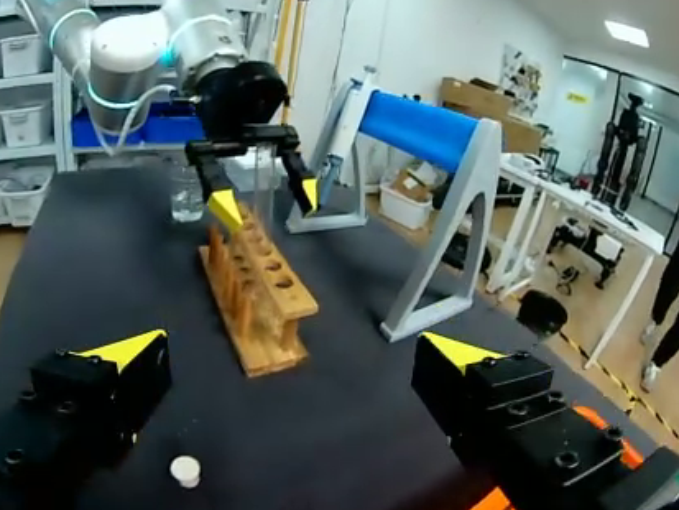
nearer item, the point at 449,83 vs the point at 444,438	point at 444,438
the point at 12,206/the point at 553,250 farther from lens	point at 553,250
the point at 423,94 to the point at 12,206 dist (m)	3.58
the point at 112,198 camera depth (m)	0.59
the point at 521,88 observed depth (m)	3.91
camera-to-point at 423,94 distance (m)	3.19
